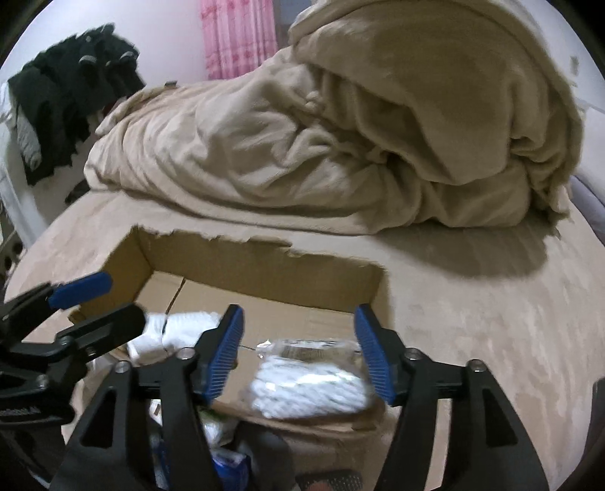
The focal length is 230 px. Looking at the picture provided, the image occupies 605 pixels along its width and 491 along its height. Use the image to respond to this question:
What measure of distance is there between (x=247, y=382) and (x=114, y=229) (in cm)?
39.0

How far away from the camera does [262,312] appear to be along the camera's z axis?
0.215 meters

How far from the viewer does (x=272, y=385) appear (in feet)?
0.372

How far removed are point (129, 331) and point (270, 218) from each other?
24.9 cm

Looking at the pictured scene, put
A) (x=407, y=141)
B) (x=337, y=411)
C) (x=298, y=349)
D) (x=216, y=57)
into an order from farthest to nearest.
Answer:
(x=216, y=57) → (x=407, y=141) → (x=298, y=349) → (x=337, y=411)

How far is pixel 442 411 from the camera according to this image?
12.8 centimetres

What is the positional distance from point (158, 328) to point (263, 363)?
0.103 m

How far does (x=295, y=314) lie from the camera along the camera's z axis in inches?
8.34

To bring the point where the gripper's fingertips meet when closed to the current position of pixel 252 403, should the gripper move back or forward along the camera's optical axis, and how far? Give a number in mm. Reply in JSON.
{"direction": "back", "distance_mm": 25}

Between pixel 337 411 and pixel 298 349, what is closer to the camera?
pixel 337 411

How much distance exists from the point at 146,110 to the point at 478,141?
713mm

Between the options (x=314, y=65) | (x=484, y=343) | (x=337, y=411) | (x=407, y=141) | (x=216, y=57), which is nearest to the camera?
(x=337, y=411)

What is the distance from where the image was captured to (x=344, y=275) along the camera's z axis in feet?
0.604

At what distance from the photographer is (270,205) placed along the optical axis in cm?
31.2

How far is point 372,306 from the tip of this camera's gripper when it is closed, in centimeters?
8.5

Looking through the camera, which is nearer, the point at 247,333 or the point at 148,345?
the point at 148,345

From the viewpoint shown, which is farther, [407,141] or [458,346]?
[407,141]

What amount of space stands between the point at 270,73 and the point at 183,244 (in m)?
0.250

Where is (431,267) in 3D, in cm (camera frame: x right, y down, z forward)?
(16.0, 2.4, 24.8)

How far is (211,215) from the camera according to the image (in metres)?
0.334

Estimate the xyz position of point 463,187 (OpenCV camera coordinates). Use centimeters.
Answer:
(22.5, -8.3, 25.5)

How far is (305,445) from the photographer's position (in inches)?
4.95

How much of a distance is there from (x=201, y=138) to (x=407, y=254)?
0.325 m

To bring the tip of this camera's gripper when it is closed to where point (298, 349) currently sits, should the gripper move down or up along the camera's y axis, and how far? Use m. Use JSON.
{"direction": "down", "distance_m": 0.027}

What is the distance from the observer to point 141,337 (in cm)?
15.0

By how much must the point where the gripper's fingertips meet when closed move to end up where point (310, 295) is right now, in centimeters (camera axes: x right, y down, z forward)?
(0.9, 0.6, 7.7)

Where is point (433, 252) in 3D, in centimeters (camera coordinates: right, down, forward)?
(17.3, 0.6, 26.6)
